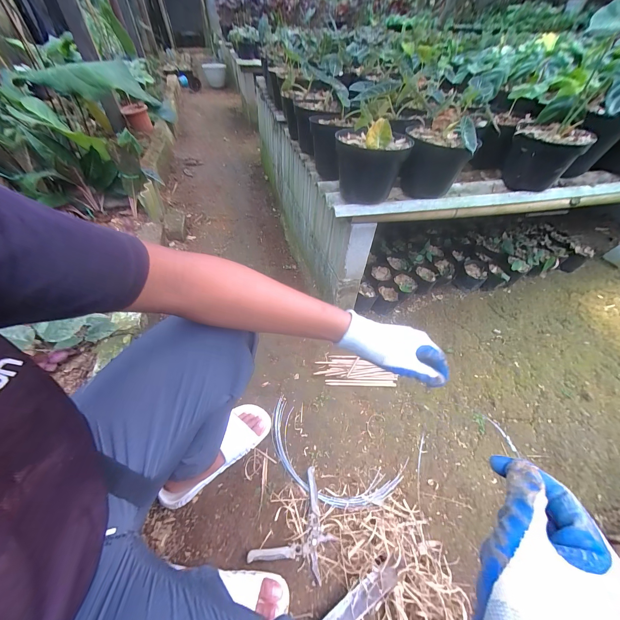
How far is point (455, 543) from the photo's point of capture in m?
0.57

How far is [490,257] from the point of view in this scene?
3.420 ft

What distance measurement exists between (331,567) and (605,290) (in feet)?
4.53

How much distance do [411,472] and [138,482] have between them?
2.004ft

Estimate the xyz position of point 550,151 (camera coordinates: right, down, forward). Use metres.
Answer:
(0.569, -0.376, 0.621)

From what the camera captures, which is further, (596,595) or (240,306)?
(240,306)

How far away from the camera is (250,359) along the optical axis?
1.409 ft

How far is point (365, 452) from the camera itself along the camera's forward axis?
2.293 feet

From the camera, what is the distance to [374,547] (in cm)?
54.2

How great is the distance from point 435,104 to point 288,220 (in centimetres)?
72.1

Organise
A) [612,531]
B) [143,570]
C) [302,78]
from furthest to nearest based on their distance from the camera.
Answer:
[302,78] → [612,531] → [143,570]

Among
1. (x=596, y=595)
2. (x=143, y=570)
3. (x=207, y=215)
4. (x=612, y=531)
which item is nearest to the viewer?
(x=596, y=595)

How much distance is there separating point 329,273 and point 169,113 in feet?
6.91

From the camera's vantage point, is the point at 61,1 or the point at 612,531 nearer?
the point at 612,531

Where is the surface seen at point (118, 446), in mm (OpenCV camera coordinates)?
(-264, 188, 362)

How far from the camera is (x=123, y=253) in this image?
26.0cm

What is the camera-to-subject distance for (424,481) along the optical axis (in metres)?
0.65

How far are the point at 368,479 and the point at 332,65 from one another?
1424 mm

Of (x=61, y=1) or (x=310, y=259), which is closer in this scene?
(x=310, y=259)

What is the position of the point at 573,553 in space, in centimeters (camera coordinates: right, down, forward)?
(17.8, 16.5, 17.8)

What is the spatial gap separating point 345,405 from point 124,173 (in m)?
1.23

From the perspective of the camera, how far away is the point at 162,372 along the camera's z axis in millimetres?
381

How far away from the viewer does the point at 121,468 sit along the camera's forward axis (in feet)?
1.18
